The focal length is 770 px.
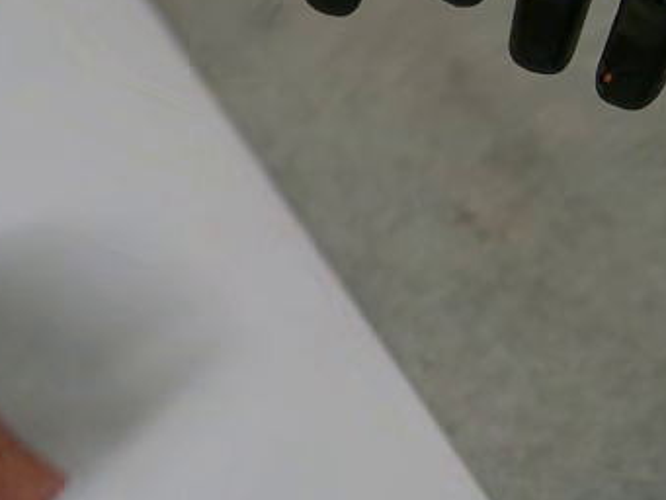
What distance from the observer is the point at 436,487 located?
0.526 metres

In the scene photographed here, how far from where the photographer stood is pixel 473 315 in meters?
0.580

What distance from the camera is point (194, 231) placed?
18.80 inches

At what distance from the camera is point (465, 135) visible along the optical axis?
55.2cm

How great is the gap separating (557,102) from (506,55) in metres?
0.047

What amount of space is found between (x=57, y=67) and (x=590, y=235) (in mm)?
369

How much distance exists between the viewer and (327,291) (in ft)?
1.871

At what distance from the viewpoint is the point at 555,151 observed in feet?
1.773

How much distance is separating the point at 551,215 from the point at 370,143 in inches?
5.49

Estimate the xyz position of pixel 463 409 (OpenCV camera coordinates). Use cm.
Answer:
(10.1, 12.4, 59.8)

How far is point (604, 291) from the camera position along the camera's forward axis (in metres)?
0.555

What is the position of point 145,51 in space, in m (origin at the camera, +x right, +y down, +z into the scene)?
(-0.130, -0.137, 0.534)

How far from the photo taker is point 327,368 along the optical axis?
0.511 metres

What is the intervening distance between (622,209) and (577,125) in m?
0.066

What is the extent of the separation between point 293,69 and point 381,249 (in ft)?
0.484

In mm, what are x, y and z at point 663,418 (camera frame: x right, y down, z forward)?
(242, 124, 566)

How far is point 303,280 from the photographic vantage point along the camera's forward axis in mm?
552

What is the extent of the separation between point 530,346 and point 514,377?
0.091 ft
